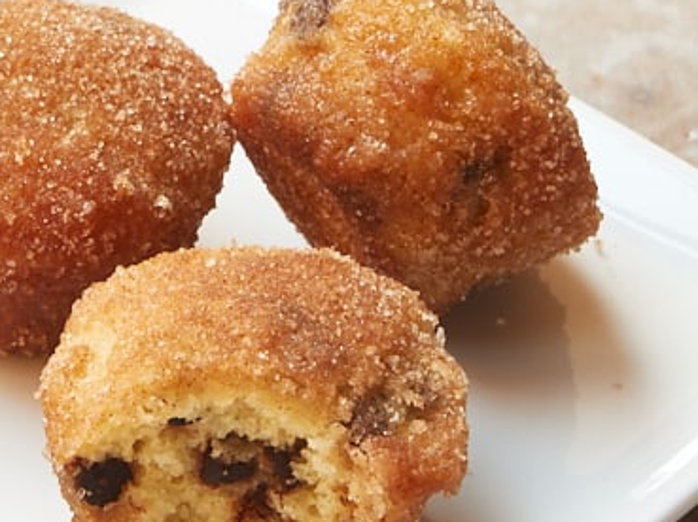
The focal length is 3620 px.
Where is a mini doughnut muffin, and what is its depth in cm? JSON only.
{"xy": [252, 413], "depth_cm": 38.3}
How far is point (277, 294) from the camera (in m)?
0.39
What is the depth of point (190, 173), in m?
0.41
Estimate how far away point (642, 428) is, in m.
0.40
